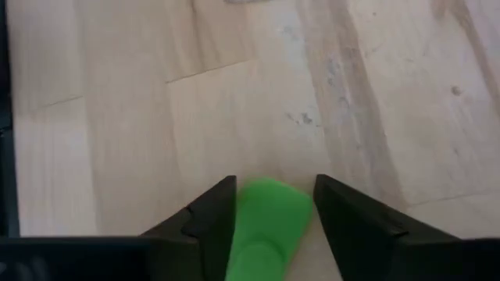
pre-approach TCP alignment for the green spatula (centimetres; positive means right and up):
[-0.2, -0.2]
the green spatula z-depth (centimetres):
9.7
